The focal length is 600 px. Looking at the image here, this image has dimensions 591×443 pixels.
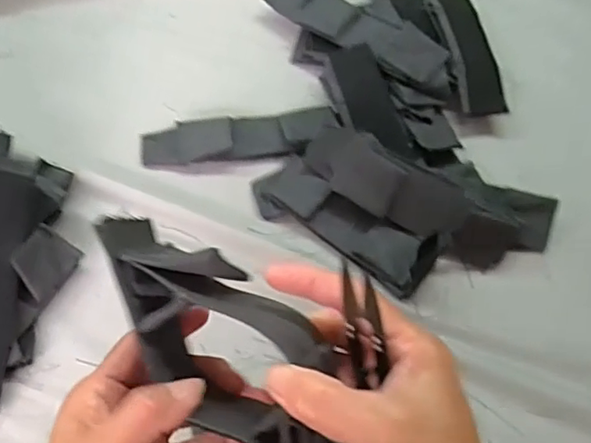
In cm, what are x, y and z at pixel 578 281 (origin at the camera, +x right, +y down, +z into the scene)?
(22.9, 5.0, 50.2)

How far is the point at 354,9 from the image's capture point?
598 mm

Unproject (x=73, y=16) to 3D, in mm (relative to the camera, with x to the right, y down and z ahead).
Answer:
(-240, -221, 635)

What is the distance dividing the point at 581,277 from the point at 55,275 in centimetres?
43.0

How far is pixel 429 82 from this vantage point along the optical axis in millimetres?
552

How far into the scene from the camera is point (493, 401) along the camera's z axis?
0.453 meters

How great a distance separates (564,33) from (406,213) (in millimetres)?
315

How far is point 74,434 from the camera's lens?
0.262 metres

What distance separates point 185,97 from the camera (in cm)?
60.8

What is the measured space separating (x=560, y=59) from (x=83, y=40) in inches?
19.65

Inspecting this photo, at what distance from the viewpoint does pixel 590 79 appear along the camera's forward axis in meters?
0.632

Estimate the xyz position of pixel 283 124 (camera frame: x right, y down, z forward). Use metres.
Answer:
(-0.013, -0.090, 0.557)

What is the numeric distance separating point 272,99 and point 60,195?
0.747 ft

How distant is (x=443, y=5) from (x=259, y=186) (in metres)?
0.284

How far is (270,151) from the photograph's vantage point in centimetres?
54.1

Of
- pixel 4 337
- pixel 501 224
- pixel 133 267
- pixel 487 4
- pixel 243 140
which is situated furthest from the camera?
pixel 487 4

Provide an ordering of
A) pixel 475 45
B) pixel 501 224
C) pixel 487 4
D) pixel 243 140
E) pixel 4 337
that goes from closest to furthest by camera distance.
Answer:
pixel 4 337 → pixel 501 224 → pixel 243 140 → pixel 475 45 → pixel 487 4

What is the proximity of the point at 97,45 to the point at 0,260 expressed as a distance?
288 millimetres

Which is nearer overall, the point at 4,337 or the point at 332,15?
the point at 4,337

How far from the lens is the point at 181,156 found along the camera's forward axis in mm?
544

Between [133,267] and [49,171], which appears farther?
[49,171]

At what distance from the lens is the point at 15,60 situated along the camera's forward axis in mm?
611
